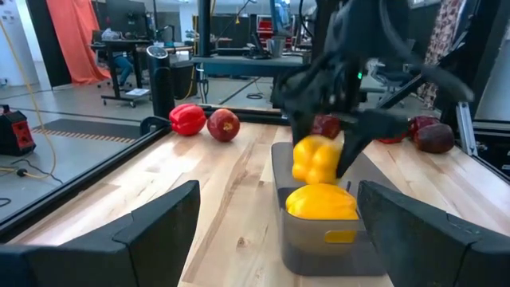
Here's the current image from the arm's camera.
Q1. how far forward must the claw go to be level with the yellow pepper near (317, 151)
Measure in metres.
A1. 0.23 metres

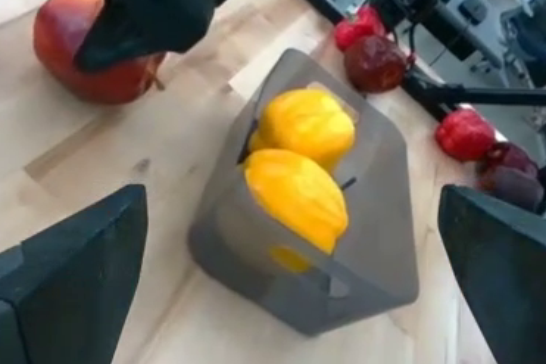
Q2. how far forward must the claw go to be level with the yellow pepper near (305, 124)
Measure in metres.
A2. 0.25 metres

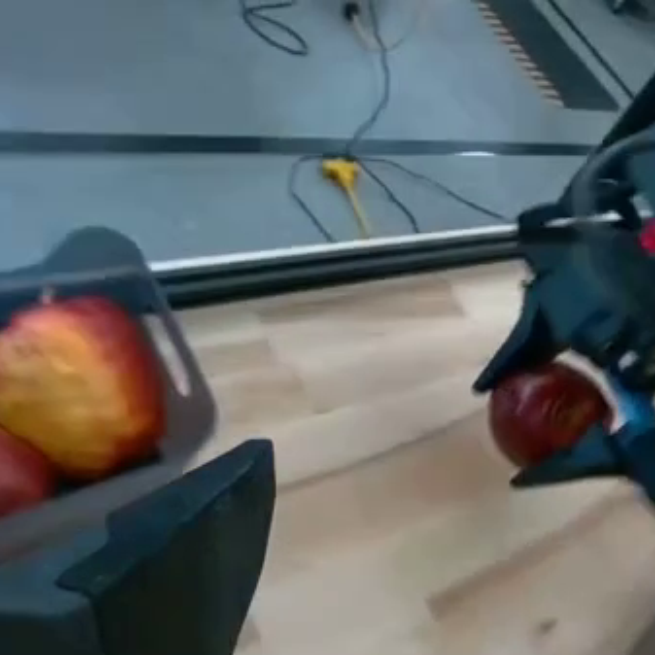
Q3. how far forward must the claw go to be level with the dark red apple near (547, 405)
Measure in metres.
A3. 0.25 metres

